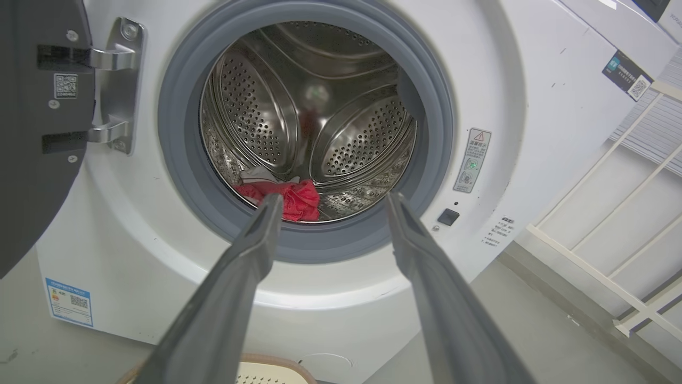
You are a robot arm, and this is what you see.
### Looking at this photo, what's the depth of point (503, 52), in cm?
Somewhere near 25.1 cm.

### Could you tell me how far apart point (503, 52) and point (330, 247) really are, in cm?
I'd say 31.4 cm.

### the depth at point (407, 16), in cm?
It's about 24.4 cm away.

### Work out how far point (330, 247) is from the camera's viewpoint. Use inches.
Roughly 15.2 in.

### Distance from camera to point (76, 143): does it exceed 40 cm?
no

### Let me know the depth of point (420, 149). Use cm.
Maybe 33.3 cm.

